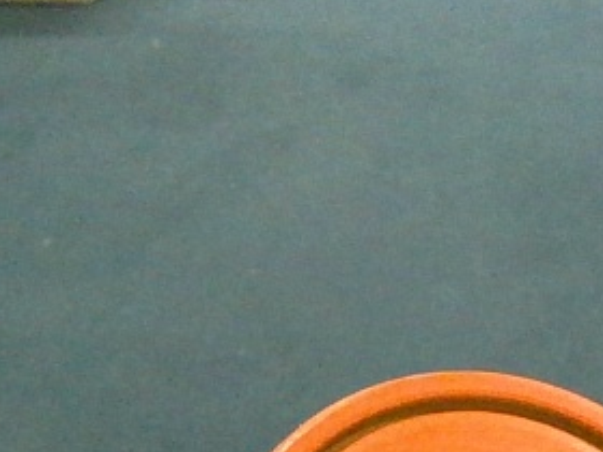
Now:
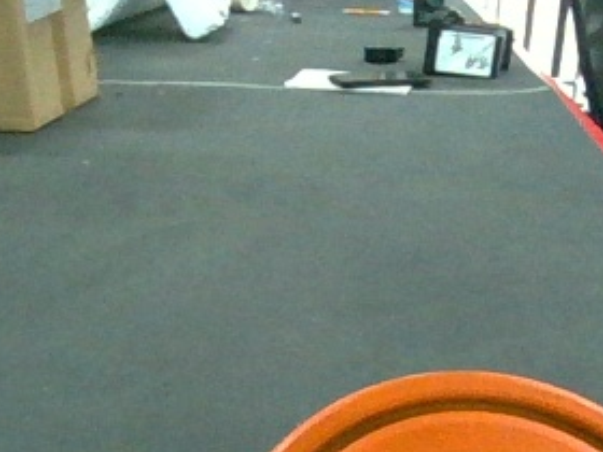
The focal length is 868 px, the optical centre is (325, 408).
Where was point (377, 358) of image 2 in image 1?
[561, 328]
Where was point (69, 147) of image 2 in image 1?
[134, 24]
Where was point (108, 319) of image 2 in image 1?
[208, 270]
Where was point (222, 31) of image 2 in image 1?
out of view
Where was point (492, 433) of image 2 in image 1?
moved
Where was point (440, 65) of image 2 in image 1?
out of view
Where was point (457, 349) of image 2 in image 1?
out of view
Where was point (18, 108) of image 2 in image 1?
out of view
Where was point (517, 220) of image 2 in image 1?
out of view
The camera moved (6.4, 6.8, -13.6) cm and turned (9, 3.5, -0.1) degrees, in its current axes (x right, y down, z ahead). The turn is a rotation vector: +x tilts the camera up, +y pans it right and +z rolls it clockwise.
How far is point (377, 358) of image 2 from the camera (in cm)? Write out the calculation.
Same point in image 1: (561, 328)
Lens distortion: small
With the camera's turn undone = (561, 328) rotated by (-9, -3.5, 0.1) degrees = (504, 465)
Shift in x = 504 - 377 = 127 px
Pixels from centre = 504 - 325 = 179 px
Depth = (focal length * move right - pixels from centre * move ahead) / shift = (868 * 6.4 - 179 * (-13.6)) / 127 = (5555.2 - (-2434.4)) / 127 = 7989.6 / 127 = 62.9 cm
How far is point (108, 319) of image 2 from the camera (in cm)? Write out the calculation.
Same point in image 1: (208, 270)
Lens distortion: small
With the camera's turn undone = (208, 270) rotated by (-9, -3.5, 0.1) degrees = (155, 407)
Shift in y = 407 - 319 = 88 px
Pixels from centre = 407 - 408 = -1 px
Depth = (focal length * move down - pixels from centre * move ahead) / shift = (868 * 6.8 - (-1) * (-13.6)) / 88 = (5902.4 - 13.6) / 88 = 5888.8 / 88 = 66.9 cm
